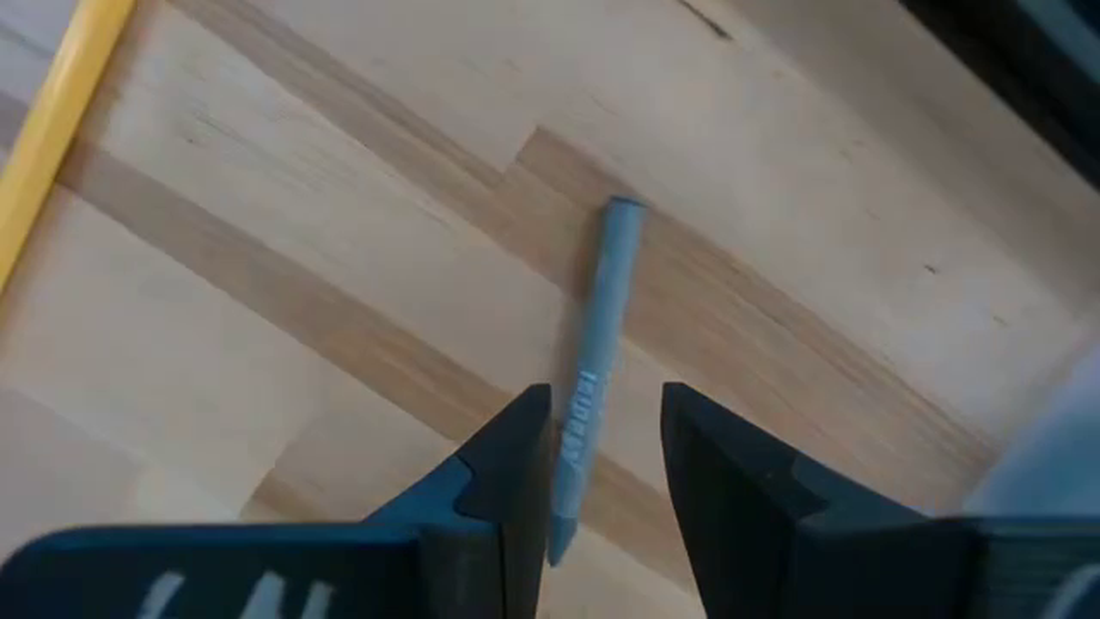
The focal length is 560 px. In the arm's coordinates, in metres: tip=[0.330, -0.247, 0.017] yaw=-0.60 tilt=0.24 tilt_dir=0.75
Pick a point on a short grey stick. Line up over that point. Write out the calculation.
Short grey stick: pixel (593, 368)
Where the gripper would land: (602, 382)
Gap right in the picture: about -0.002 m
Gap up in the picture: about 0.003 m
Picture right, in the arm's axes = (cos(yaw), sin(yaw)) = (cos(-0.60), sin(-0.60)) = (0.825, -0.565)
Picture up, in the arm's axes = (-sin(yaw), cos(yaw)) = (0.565, 0.825)
Move = gap right * picture right + gap up * picture up = -0.002 * (0.825, -0.565) + 0.003 * (0.565, 0.825) = (0.000, 0.004) m
New position = tip + move = (0.330, -0.247) + (0.000, 0.004) = (0.330, -0.243) m
Length of the move = sqrt(0.000^2 + 0.004^2) = 0.004 m
Lined up already (within 0.02 m)? 0.004 < 0.02, so yes
